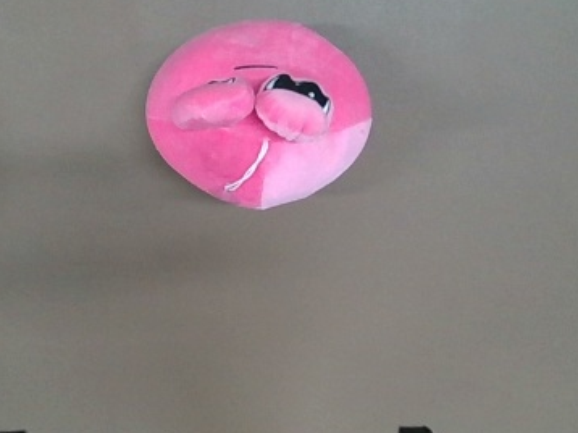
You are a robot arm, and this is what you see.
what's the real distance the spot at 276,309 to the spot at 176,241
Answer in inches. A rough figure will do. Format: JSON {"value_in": 5}
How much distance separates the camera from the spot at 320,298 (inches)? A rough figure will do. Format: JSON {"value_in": 26}
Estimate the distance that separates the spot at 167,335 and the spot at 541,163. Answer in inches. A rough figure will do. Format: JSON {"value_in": 17}
